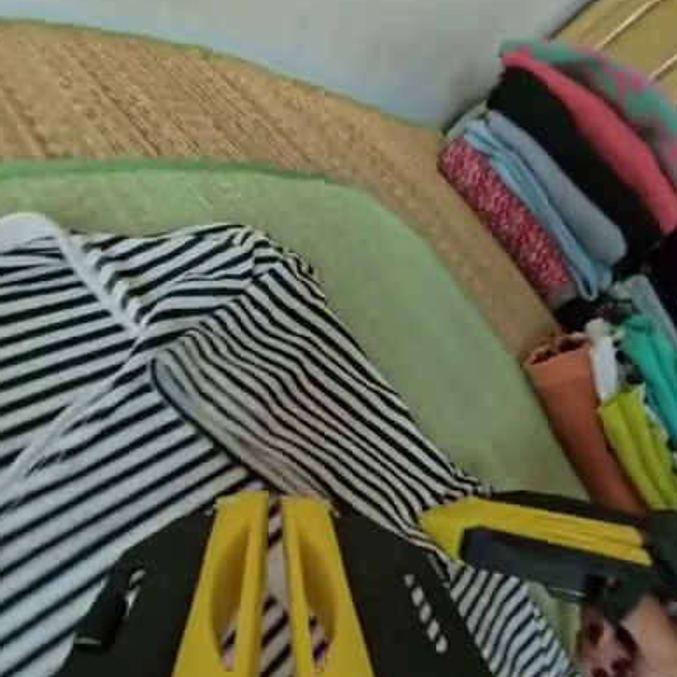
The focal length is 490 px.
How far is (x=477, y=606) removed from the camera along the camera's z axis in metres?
0.32

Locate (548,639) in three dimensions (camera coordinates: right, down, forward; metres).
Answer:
(0.195, 0.244, 0.355)

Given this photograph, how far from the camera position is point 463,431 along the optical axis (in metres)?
0.45

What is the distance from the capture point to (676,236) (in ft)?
2.95

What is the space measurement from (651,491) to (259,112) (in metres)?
0.68

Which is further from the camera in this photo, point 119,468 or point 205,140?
point 205,140

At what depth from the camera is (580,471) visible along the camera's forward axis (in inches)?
22.98

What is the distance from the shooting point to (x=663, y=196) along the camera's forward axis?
88.5cm

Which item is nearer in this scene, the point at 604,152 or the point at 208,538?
the point at 208,538

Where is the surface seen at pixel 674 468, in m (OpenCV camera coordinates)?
(0.432, 0.127, 0.542)

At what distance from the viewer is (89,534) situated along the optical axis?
7.34 inches

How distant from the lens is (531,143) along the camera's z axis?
3.097 feet

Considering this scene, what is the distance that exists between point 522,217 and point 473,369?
21.69 inches

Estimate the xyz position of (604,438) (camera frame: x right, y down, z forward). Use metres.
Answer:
(0.330, 0.100, 0.561)

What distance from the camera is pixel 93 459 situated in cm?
21.0

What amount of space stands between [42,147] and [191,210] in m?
0.12

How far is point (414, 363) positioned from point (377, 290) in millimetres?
86

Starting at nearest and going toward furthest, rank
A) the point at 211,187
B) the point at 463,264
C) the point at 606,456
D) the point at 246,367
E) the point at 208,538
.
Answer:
the point at 208,538, the point at 246,367, the point at 211,187, the point at 606,456, the point at 463,264

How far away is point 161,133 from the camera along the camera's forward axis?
1.449ft

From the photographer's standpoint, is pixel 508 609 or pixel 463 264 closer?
pixel 508 609

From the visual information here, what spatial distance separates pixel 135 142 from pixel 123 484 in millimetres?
319

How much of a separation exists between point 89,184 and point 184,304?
126 mm

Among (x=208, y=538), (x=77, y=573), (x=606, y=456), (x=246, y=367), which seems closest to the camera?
(x=208, y=538)
